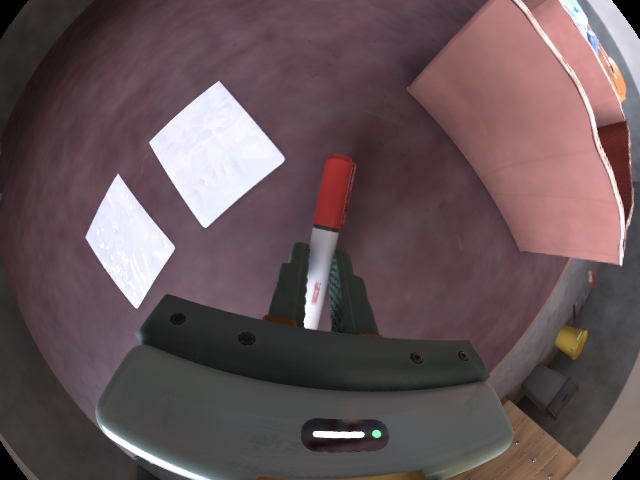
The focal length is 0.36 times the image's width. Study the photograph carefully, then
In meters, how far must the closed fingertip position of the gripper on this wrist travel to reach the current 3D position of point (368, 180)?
0.081

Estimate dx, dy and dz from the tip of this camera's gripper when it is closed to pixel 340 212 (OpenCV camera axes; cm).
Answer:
(1.3, -3.0, -1.2)

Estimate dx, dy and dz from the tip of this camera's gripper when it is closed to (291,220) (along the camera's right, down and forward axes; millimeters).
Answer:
(-22, -29, 29)

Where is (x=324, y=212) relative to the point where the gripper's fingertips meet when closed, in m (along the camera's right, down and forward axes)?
(0.003, -0.030, -0.014)

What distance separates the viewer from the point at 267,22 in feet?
0.526

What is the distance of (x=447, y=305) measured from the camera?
0.656 feet

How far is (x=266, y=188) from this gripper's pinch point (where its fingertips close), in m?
0.074

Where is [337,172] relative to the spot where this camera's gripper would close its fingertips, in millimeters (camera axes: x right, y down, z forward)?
(11, -55, -16)

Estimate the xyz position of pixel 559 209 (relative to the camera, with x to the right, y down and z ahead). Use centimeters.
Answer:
(21.0, -2.7, 11.9)

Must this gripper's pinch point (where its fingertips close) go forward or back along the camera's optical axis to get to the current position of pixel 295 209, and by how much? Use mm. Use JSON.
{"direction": "forward", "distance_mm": 28}

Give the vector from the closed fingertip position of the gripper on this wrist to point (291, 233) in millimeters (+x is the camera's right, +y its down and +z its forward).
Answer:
(-22, -18, 29)

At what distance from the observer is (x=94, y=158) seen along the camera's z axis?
6.11 inches

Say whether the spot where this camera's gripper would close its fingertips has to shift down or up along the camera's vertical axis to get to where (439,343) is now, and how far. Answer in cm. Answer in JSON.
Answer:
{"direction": "down", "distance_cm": 2.3}

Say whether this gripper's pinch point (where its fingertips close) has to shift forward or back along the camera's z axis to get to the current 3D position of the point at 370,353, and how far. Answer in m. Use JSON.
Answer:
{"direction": "back", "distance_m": 0.093}

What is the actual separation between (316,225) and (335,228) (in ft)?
0.039

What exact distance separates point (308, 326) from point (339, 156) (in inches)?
4.41

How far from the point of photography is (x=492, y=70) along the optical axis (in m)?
0.093

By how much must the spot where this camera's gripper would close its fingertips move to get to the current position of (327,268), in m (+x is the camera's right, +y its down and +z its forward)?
(0.005, 0.005, -0.009)

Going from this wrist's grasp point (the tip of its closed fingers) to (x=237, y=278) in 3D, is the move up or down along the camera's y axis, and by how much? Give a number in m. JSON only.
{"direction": "down", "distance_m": 0.019}
